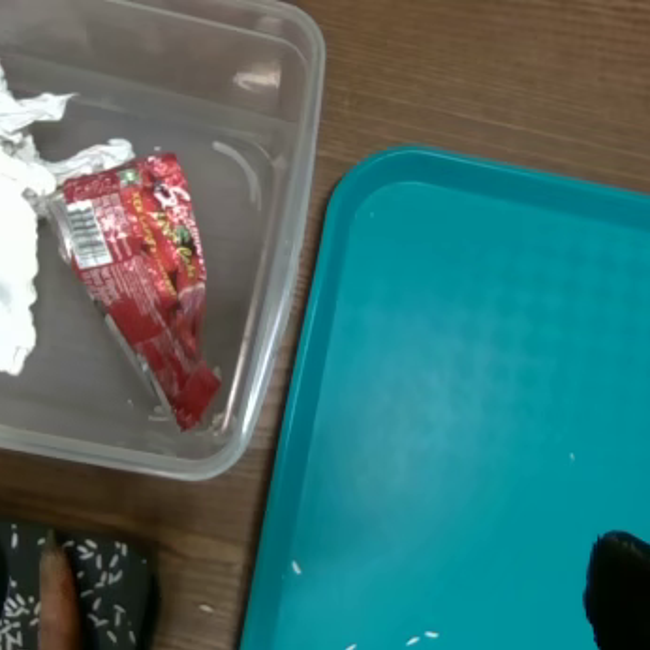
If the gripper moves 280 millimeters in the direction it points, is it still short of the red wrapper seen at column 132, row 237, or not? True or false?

False

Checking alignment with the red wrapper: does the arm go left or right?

Left

